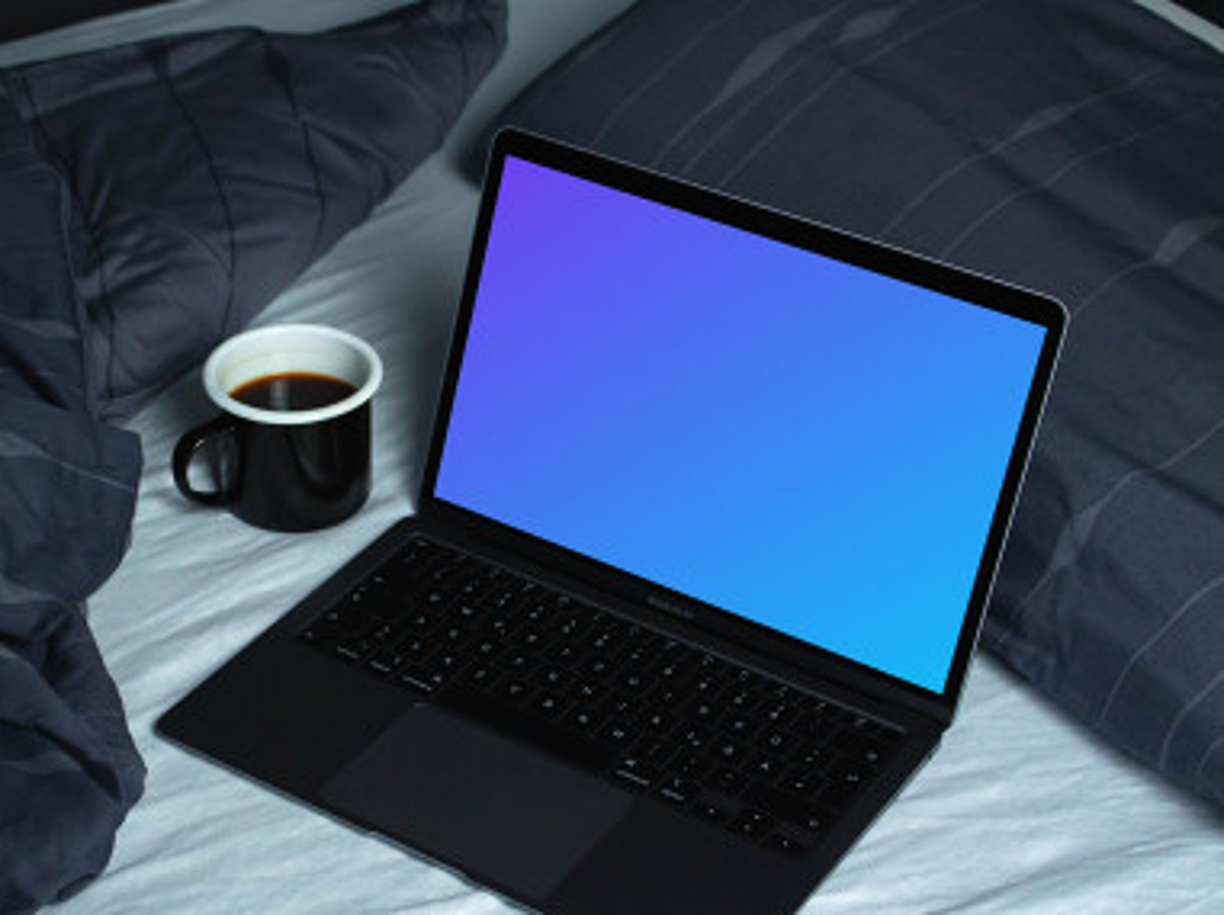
The true length of the laptop keyboard at pixel x=612, y=691, not its pixel size, is 0.8 ft.
From one end to the other, the trackpad at pixel x=477, y=801 is roughly 0.4 ft.
The width across the laptop at pixel x=660, y=566 works out to 0.9 ft.
